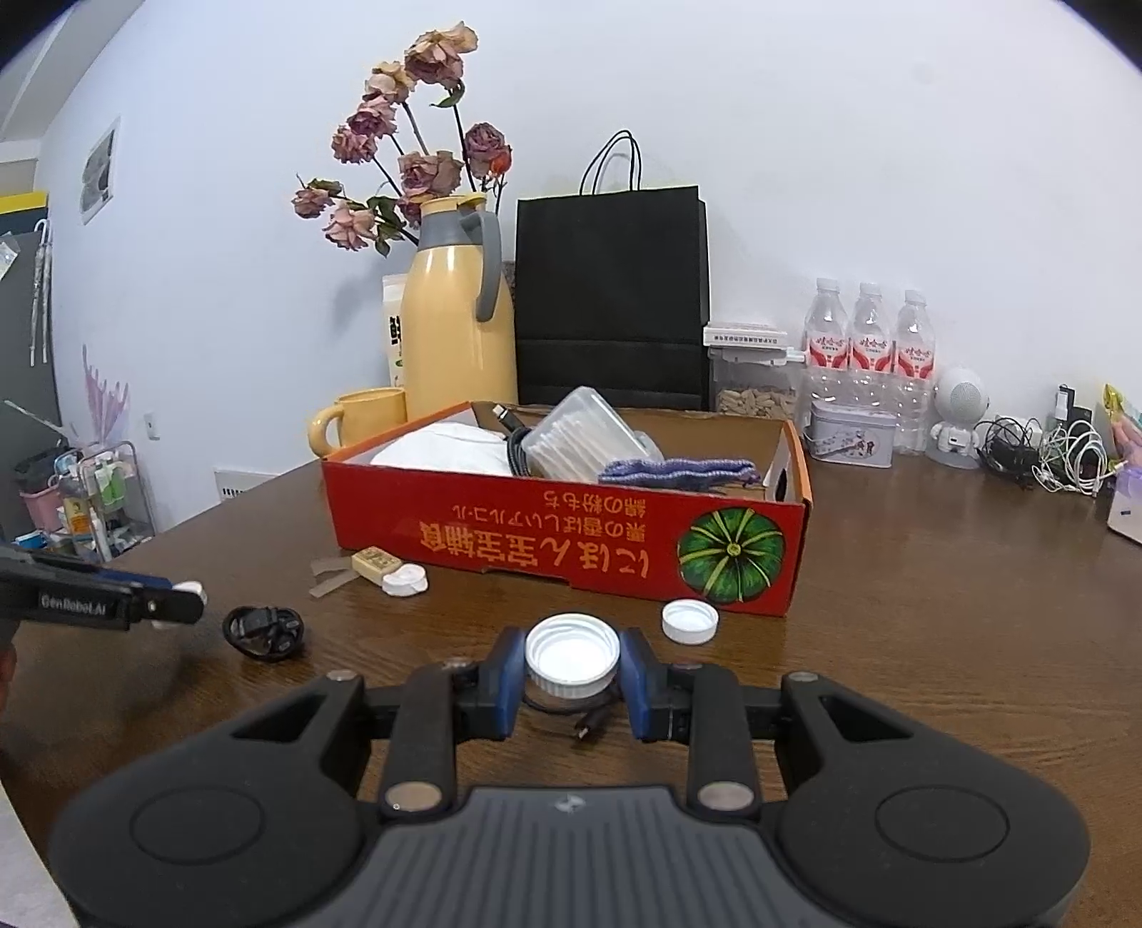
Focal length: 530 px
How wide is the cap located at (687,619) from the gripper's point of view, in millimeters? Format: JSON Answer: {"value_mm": 30}
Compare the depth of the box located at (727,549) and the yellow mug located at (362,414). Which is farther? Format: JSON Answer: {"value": "yellow mug"}
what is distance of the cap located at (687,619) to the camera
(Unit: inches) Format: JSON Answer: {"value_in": 10.8}
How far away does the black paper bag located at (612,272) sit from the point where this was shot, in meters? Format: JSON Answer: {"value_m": 0.605}
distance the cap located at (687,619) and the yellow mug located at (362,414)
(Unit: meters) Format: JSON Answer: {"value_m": 0.492}
